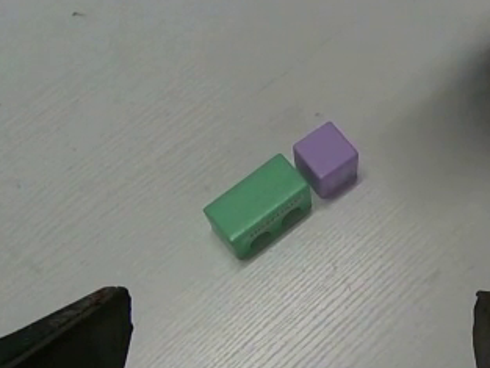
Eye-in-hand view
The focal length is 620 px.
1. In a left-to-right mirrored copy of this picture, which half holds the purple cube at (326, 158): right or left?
Left
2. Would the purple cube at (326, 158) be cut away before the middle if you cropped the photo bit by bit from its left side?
No
